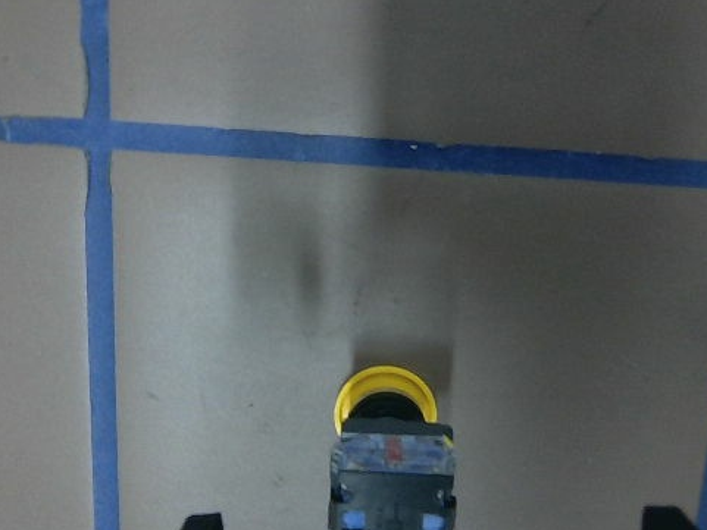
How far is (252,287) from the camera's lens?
0.845 ft

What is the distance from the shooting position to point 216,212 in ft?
0.83

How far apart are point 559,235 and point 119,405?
179 mm

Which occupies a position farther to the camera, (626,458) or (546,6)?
(626,458)

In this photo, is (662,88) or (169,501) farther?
(169,501)

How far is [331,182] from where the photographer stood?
0.25 meters

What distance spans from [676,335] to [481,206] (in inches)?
3.60

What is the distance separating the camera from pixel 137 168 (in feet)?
0.82

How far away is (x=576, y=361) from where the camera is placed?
0.855ft

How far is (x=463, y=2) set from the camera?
0.23 m

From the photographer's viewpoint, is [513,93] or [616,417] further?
[616,417]

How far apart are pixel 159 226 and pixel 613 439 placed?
0.19 metres

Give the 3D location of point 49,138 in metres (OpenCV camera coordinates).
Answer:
(-0.107, -0.045, 0.248)

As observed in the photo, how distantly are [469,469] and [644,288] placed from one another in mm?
98

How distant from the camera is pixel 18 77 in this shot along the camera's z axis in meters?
0.24

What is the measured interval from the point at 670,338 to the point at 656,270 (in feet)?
0.09

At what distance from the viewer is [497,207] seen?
249mm

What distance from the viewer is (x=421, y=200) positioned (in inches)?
9.83

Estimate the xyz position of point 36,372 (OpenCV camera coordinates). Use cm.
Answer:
(-12.1, 4.1, 26.6)

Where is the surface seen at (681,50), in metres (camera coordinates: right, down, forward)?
(0.114, -0.075, 0.236)

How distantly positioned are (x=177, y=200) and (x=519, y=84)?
129mm
